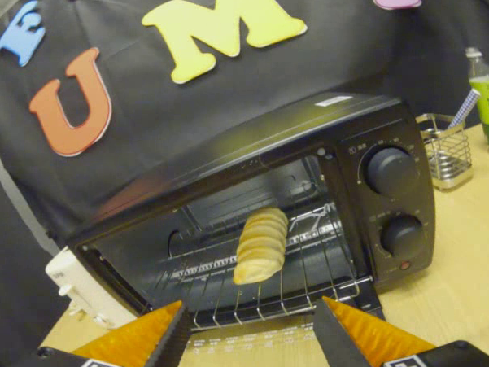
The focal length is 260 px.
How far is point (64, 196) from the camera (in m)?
0.678
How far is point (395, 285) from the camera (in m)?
0.222
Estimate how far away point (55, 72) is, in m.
0.536
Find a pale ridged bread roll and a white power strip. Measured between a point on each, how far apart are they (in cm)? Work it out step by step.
Pale ridged bread roll: pixel (259, 246), depth ≈ 23.3 cm
White power strip: pixel (78, 284), depth ≈ 25.1 cm
Gap across the image ≈ 22.9 cm
Depth gap = 25.1 − 23.3 = 1.8 cm
Total distance = √(gap across the image² + depth gap²) = √(22.9² + 1.8²) = 23.0 cm
